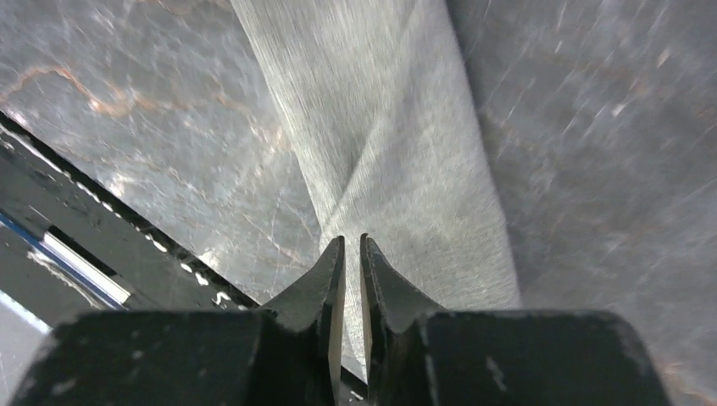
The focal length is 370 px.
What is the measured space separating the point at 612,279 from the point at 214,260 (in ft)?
0.698

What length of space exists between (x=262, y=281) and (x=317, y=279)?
0.424 feet

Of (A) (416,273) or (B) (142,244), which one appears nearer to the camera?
(A) (416,273)

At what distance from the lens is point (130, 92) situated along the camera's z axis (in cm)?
20.3

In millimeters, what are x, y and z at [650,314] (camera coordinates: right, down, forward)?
(140, 53, 175)

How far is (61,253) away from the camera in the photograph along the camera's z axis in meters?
0.243

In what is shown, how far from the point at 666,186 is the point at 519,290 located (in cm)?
7.8

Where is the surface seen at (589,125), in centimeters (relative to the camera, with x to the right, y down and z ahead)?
(10.1, -3.4, 16.0)

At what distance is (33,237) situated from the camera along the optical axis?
0.244 meters

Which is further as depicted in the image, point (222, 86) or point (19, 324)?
point (19, 324)

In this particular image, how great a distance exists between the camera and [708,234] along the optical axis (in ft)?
0.529

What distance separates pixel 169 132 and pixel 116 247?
8.8 centimetres

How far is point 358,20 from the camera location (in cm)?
16.4

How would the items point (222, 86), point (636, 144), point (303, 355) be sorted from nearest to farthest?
point (303, 355) → point (636, 144) → point (222, 86)

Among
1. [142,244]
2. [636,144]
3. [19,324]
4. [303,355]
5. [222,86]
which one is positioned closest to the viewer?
[303,355]

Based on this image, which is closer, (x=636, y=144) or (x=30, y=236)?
(x=636, y=144)

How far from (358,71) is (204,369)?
0.519ft

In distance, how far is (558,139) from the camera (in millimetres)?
164

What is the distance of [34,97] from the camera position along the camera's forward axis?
0.217 meters

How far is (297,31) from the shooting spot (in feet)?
0.559

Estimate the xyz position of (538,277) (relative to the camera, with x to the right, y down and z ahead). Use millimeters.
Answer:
(90, 37, 182)

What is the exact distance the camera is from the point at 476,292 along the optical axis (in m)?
0.184

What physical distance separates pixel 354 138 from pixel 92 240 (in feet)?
0.618
